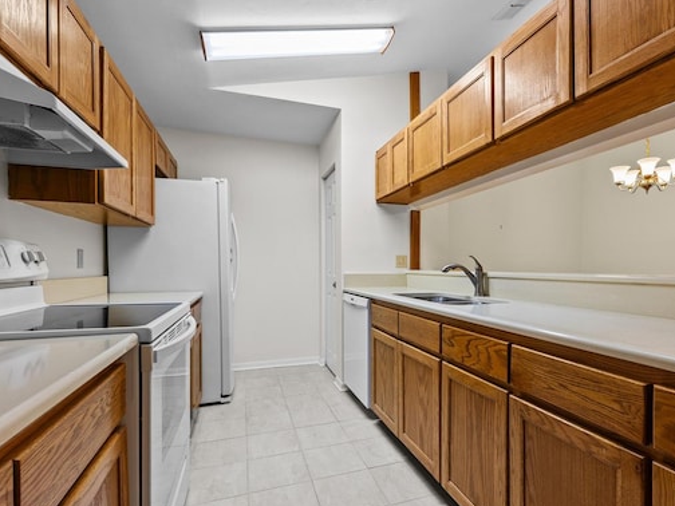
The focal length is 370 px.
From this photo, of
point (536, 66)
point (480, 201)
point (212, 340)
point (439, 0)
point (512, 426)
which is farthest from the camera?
point (480, 201)

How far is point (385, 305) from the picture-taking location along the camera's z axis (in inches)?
87.9

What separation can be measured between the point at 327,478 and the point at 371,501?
0.28 meters

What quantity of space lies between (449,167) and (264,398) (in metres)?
2.23

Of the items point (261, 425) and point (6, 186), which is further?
point (261, 425)

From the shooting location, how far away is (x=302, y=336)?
3940 mm

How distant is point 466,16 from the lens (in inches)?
96.7

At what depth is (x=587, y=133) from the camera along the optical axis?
1.58 metres

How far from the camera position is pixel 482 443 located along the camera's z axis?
128 cm

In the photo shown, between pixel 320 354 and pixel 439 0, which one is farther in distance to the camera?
pixel 320 354

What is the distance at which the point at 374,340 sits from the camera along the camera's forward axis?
2417 mm

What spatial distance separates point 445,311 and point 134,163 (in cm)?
196

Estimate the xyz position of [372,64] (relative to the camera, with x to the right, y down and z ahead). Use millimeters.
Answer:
(293, -1502, 2967)

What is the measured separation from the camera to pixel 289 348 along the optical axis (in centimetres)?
390

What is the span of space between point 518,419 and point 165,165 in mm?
3181

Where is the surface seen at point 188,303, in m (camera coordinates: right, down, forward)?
(-0.75, 0.26, 1.91)

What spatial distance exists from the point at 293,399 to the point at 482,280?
69.2 inches

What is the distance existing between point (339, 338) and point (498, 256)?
6.55ft

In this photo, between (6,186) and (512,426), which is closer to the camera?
(512,426)

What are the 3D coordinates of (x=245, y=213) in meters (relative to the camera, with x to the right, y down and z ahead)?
(-0.93, -0.40, 3.85)

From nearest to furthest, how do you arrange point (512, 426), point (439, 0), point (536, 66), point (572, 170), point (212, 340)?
point (512, 426) → point (536, 66) → point (439, 0) → point (212, 340) → point (572, 170)

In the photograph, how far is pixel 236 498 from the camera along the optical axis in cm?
169

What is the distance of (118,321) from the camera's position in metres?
1.32
